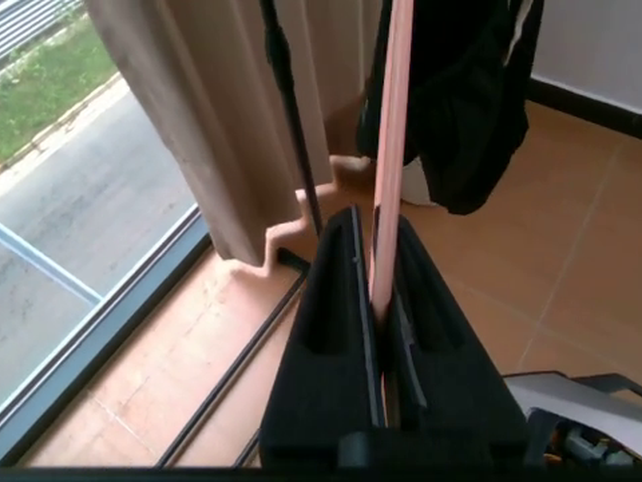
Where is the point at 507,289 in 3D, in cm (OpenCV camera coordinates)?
(56.6, 14.9, 131.0)

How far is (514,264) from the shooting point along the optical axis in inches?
53.39

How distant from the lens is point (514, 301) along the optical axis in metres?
1.289

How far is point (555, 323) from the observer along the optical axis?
4.053 ft

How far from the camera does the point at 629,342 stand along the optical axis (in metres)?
1.180

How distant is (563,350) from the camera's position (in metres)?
1.192

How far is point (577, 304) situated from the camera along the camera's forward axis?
1260 millimetres

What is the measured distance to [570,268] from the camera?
4.347 ft

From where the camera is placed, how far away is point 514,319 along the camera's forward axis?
125.8cm

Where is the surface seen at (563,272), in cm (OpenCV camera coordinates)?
(74.9, 9.8, 132.2)

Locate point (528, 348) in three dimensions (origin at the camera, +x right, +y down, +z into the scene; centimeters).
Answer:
(58.3, 30.4, 120.6)

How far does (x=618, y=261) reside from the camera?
1.316 m
